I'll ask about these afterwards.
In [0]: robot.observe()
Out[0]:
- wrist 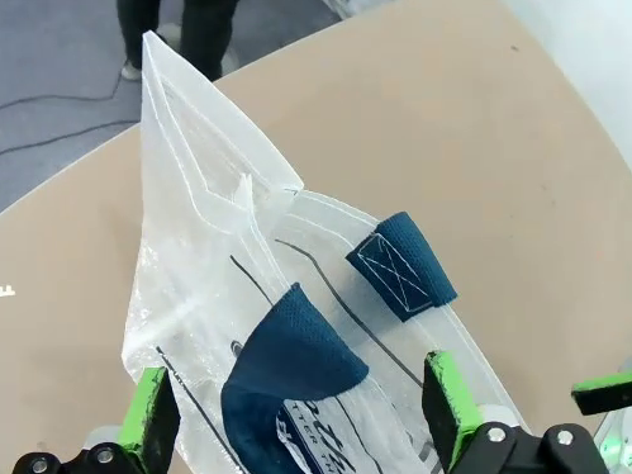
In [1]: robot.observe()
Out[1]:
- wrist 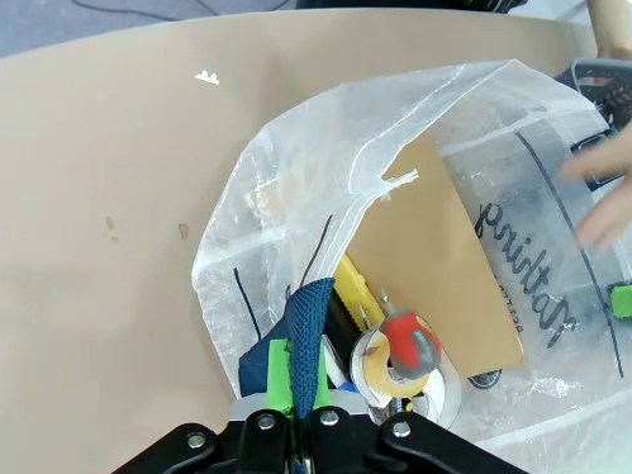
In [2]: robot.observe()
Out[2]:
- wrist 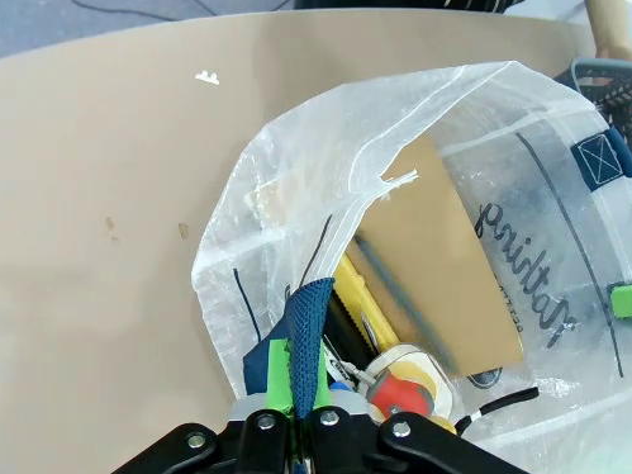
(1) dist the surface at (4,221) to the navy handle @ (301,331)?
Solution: Straight line: 0.309 m.
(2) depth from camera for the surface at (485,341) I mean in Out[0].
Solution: I'd say 0.436 m.
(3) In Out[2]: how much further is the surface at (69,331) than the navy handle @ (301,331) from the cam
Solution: Something like 0.185 m.
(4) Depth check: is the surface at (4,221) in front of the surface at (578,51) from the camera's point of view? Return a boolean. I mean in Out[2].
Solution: true
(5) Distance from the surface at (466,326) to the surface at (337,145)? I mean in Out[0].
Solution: Just about 0.224 m.
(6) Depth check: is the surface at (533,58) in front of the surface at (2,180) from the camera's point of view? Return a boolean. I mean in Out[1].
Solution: false
